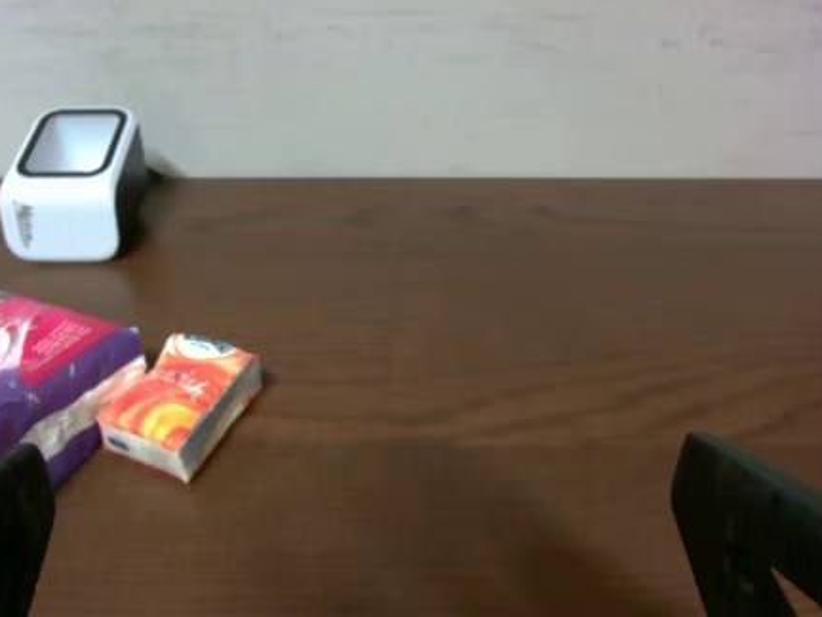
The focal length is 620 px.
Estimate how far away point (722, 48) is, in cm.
53.4
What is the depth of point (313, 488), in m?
0.289
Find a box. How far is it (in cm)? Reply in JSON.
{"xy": [170, 416], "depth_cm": 29.3}
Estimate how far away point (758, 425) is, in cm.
32.0
